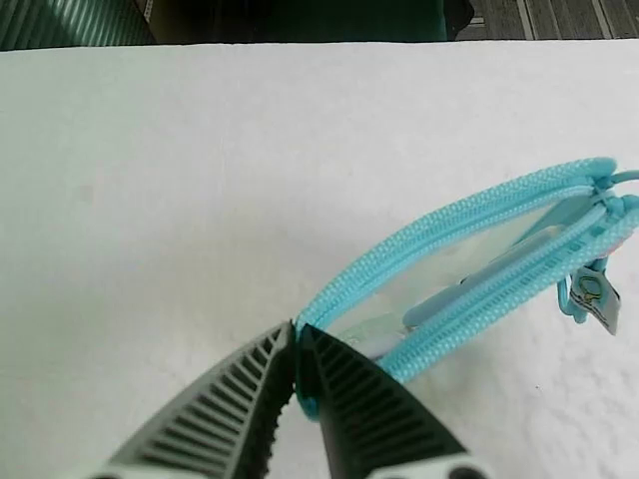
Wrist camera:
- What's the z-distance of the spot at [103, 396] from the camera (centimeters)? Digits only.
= 31
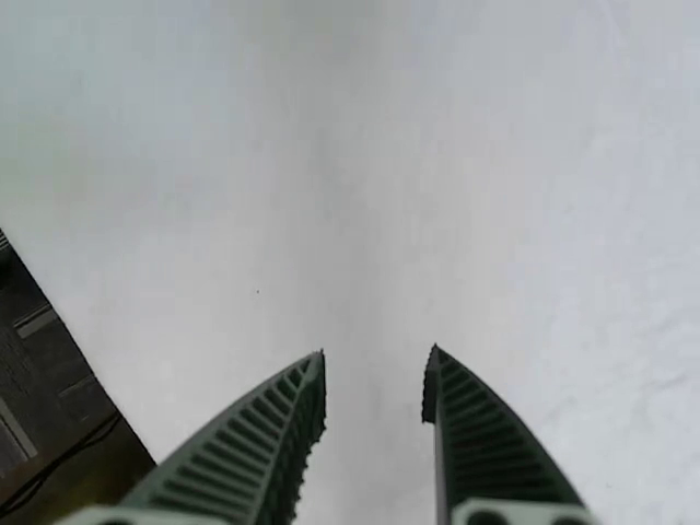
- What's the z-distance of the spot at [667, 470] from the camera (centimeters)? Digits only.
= 25
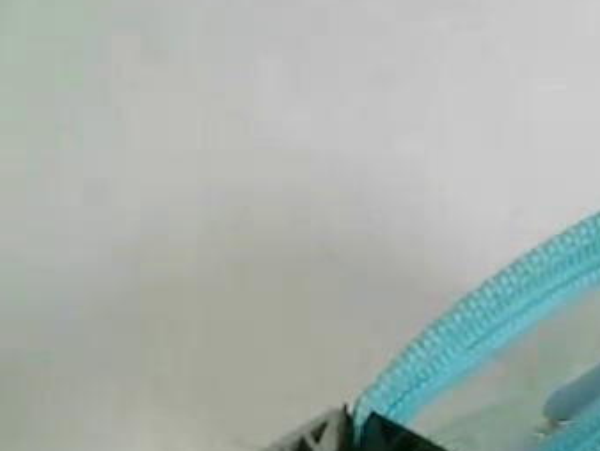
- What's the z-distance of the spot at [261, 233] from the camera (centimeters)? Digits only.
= 36
